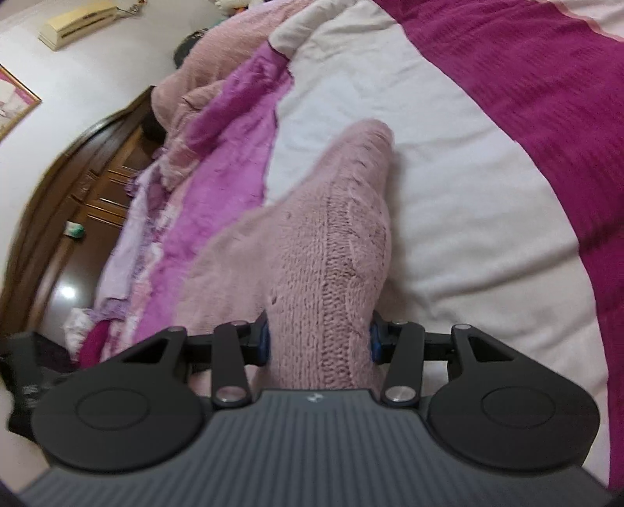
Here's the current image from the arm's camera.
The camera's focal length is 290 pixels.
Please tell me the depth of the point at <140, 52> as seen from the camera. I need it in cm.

Roughly 178.4 cm.

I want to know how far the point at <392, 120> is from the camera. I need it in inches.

The depth is 10.6 in.

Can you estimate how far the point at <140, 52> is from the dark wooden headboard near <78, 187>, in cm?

Roughly 152.4 cm in a straight line.

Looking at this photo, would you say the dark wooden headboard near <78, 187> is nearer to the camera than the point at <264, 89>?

no

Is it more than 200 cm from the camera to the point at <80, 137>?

no

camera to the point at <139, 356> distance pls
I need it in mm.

Roughly 70 mm from the viewpoint.

